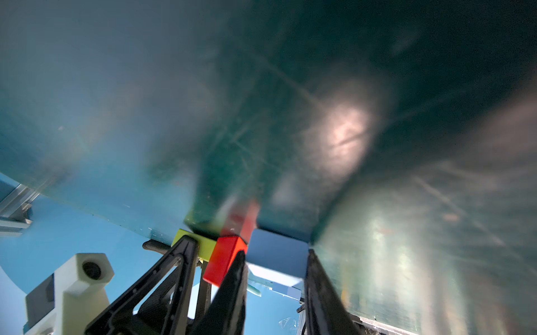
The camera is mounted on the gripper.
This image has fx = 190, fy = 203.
Moving straight along its axis, the tool tip reaches the level of the red wedge near 225,258 after 2.7 centimeters.
The fingertips will meet the light blue block near 277,255 after a gripper-frame move of 0.0 centimeters to the right, 1.6 centimeters up and 0.3 centimeters back.
The horizontal offset in the image from the tool tip to the red wedge near 225,258 is 3.4 centimeters to the left.
